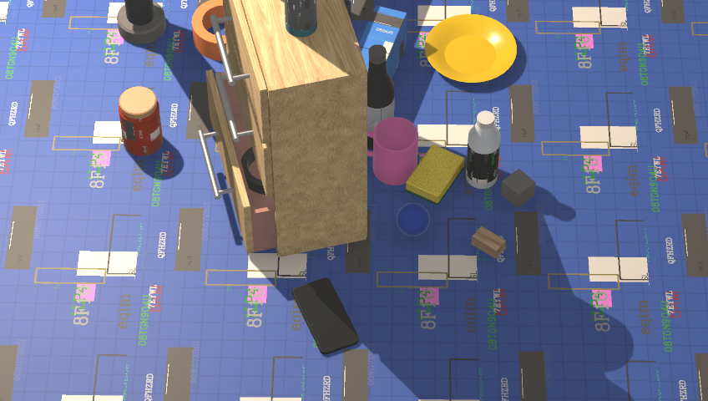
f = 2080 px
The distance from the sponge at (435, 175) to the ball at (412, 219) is 13 cm.
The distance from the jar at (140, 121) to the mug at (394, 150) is 44 cm.
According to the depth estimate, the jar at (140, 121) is 362 cm from the camera.
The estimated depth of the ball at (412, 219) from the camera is 355 cm.
